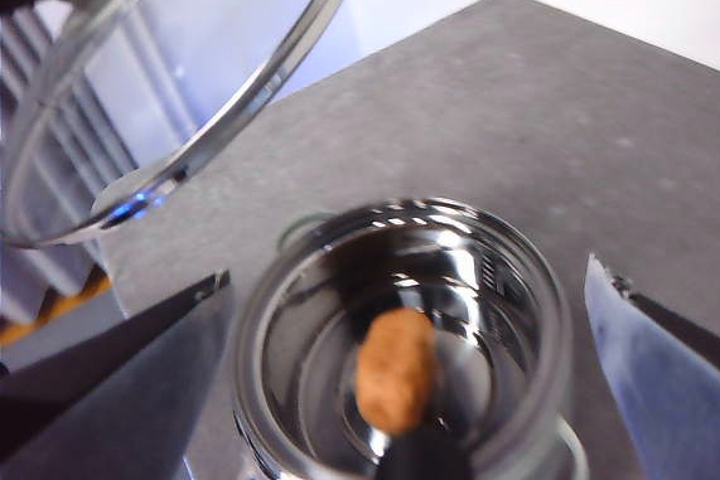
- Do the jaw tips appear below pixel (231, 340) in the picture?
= no
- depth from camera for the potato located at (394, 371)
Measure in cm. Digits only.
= 41
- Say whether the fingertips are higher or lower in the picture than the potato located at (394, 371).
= higher
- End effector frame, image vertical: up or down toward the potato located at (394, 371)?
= down
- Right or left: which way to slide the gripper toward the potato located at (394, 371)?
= left
